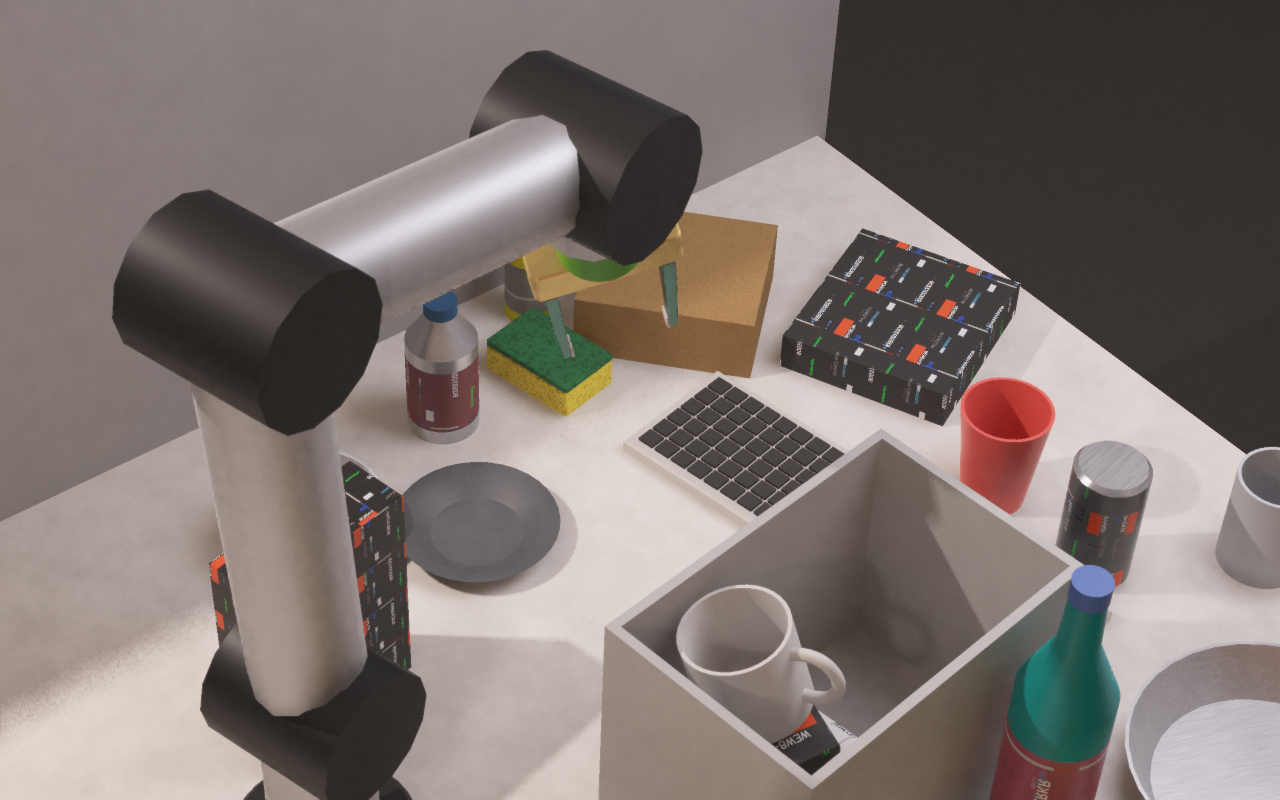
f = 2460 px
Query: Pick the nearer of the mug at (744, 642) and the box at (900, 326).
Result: mug
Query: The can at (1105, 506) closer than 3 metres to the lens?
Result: Yep
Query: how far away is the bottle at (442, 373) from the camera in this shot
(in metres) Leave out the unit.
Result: 2.13
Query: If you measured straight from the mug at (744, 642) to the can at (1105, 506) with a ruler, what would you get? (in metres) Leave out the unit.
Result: 0.36
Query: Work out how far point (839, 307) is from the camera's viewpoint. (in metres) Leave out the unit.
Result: 2.29
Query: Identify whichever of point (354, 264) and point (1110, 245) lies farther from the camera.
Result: point (1110, 245)
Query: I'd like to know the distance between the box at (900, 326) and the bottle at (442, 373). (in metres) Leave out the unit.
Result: 0.44
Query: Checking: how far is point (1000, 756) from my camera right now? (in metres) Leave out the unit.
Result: 1.82
